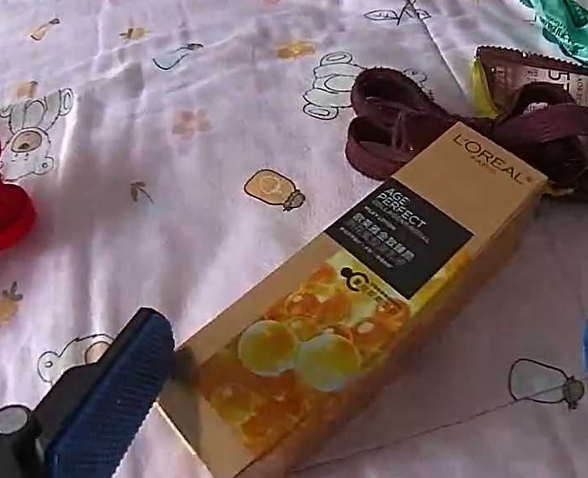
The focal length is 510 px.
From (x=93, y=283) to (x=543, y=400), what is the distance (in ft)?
0.518

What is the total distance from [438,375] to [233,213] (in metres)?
0.094

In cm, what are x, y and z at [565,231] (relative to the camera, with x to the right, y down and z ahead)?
(10.0, -0.1, 17.2)

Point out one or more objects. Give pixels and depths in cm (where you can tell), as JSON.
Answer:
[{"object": "brown wrapper", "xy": [513, 71]}, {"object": "maroon strap", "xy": [543, 146], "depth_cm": 16.4}, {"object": "gold box", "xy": [367, 288], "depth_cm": 13.1}]

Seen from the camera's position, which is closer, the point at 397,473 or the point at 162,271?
the point at 397,473

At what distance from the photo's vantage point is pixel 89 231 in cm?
19.4

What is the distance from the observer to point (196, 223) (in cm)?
19.1

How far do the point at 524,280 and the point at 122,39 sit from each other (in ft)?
0.802

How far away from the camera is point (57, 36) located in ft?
0.929

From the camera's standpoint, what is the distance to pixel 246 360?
124 mm

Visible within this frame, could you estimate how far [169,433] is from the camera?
0.147 metres

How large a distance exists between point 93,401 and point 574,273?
15.6 centimetres

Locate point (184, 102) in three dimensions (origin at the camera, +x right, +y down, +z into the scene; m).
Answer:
(-0.052, -0.062, 0.230)

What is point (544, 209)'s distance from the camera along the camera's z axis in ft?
0.585

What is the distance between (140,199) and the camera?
0.201 metres

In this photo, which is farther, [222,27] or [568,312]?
[222,27]

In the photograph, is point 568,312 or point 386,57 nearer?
point 568,312

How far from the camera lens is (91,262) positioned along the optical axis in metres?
0.186
